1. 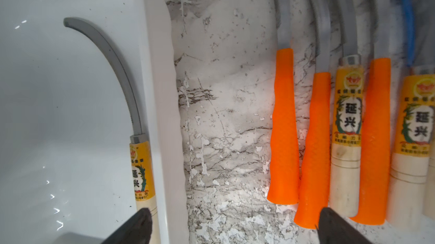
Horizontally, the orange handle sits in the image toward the right.
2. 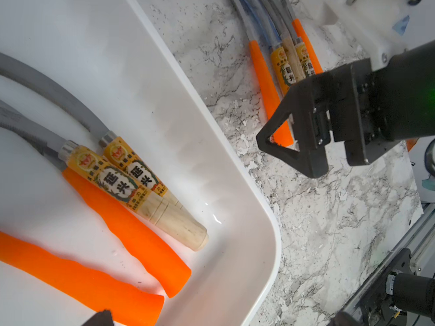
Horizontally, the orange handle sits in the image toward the left.
